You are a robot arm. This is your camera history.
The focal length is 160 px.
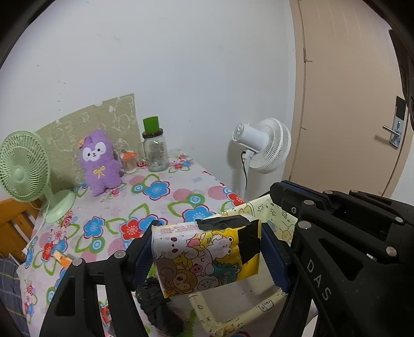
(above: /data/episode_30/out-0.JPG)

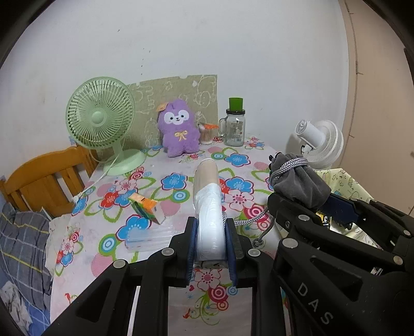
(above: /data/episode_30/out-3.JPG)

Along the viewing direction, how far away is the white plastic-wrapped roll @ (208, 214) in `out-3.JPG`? Roughly 11.3cm from the viewpoint.
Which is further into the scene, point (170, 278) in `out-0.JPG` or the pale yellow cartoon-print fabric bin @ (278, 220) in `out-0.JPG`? That would be the pale yellow cartoon-print fabric bin @ (278, 220) in `out-0.JPG`.
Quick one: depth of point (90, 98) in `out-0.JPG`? It's roughly 39.4cm from the lens.
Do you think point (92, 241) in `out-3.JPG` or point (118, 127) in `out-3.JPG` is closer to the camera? Point (92, 241) in `out-3.JPG` is nearer the lens.
